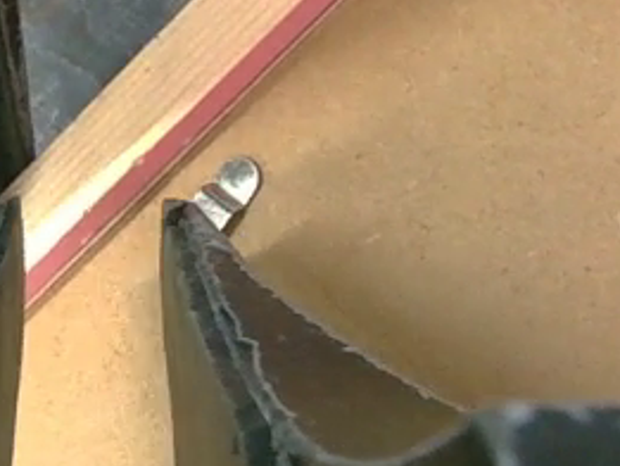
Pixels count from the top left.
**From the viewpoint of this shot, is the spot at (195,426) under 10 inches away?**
yes

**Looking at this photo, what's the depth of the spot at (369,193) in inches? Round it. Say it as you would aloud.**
six inches

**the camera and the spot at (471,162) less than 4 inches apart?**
no

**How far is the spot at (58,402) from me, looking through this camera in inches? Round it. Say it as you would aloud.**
seven inches

